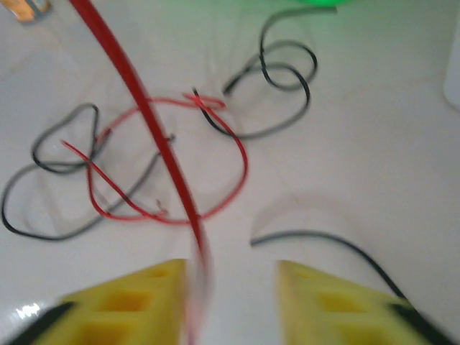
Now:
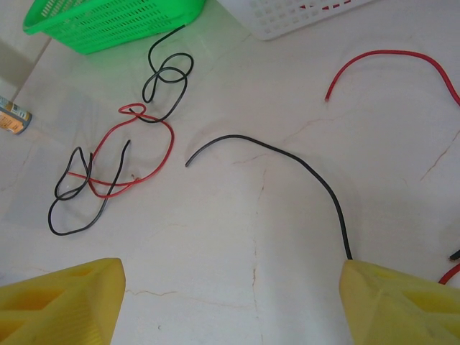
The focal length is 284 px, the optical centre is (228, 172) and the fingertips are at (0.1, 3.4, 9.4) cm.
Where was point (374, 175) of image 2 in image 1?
out of view
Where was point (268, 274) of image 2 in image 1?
out of view
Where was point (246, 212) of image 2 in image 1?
out of view
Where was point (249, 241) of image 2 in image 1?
out of view
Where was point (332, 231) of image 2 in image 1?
out of view
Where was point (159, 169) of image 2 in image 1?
[202, 218]
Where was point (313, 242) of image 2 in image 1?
out of view
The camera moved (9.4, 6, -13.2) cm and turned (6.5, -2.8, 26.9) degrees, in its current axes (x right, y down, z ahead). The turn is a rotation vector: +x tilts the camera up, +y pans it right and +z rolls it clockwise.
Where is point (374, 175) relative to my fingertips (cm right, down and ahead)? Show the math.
Same point in image 1: out of view, so can't triangulate
Estimated depth ≈ 21.7 cm
Right of the camera = (x - centre x) * depth / focal length = (374 - 228) * 21.7 / 284 = 11.2 cm
Down from the camera = (y - centre y) * depth / focal length = (175 - 172) * 21.7 / 284 = 0.2 cm
Offset = (right, down, depth) - fingertips = (11.2, 0.2, 21.7) - (0.1, 3.4, 9.4) = (11.1, -3.2, 12.3) cm
Between the fingers? no
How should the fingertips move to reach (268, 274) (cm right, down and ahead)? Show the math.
Same point in image 1: out of view, so can't triangulate
Estimated depth ≈ 22.3 cm
Right of the camera = (x - centre x) * depth / focal length = (268 - 228) * 22.3 / 284 = 3.1 cm
Down from the camera = (y - centre y) * depth / focal length = (274 - 172) * 22.3 / 284 = 8.0 cm
Offset = (right, down, depth) - fingertips = (3.1, 8.0, 22.3) - (0.1, 3.4, 9.4) = (3.0, 4.6, 12.9) cm
Between the fingers? no
